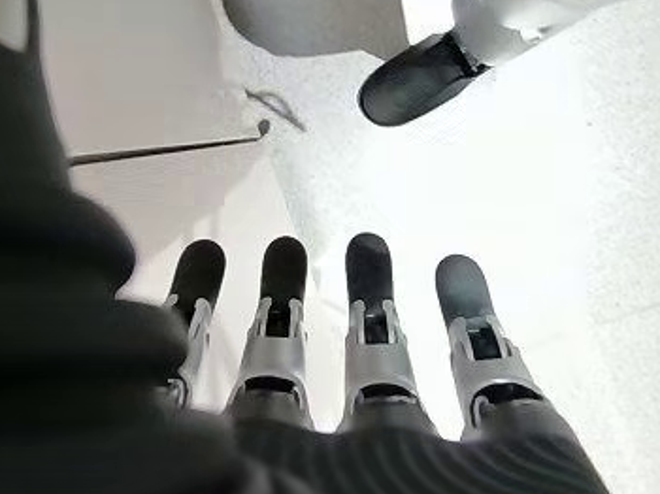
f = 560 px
Input: Work out how far point (x=610, y=323) is from the camera's viewpoint.
A) 83 centimetres
B) 117 centimetres
C) 59 centimetres
D) 165 centimetres
Output: C)
Input: What's the z-distance of point (x=576, y=406) from the camera?
A) 113 centimetres
B) 214 centimetres
C) 402 centimetres
D) 60 centimetres
Output: D)
Input: Point (x=336, y=46) — depth?
A) 79 centimetres
B) 54 centimetres
Output: B)
Input: Find the distance between point (x=430, y=355) and the camera.
A) 59 centimetres
B) 28 centimetres
Output: A)
Input: Based on this photo, what's the distance between point (x=610, y=323) and point (x=336, y=46)?
A) 25 centimetres
B) 39 centimetres
Output: B)
Input: Give the depth of point (x=327, y=191) relative to the camera.
A) 84 centimetres
B) 56 centimetres
Output: B)
